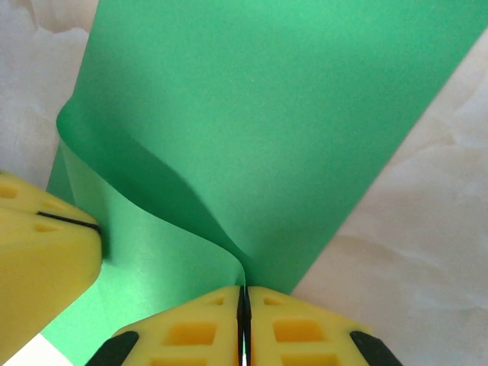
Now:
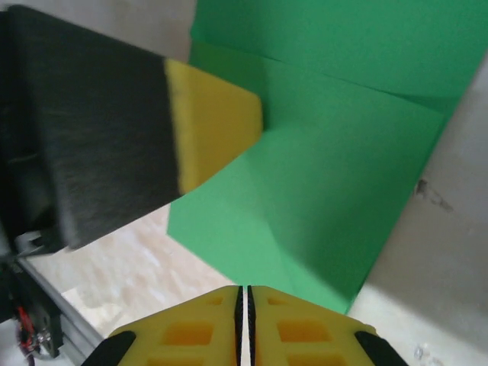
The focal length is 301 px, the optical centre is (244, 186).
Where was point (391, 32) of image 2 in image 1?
[246, 218]
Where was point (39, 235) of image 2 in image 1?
out of view
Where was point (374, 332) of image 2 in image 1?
on the gripper
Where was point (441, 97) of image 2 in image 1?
[279, 283]
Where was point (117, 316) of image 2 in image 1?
out of view
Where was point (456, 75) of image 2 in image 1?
[290, 270]
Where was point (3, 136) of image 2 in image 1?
out of view
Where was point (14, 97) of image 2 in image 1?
out of view
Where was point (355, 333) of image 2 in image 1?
on the gripper
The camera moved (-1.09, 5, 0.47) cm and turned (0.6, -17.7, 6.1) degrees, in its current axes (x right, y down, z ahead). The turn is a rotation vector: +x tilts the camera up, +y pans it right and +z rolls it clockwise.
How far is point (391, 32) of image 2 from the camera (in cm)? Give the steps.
In image 1: (246, 218)
Lens distortion: small
With the camera's turn undone = (246, 218) rotated by (-0.6, 17.7, -6.1) degrees = (346, 217)
Shift in y = 217 - 32 = 185 px
Pixels from centre = 217 - 186 = 31 px
Depth = (focal length · move down - pixels from centre · move ahead) / shift = (301 · 5 - 31 · 0.47) / 185 = (1505 - 14.57) / 185 = 1490.43 / 185 = 8.1 cm
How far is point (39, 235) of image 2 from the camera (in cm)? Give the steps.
In image 1: out of view, so can't triangulate
Estimated depth ≈ 8.2 cm
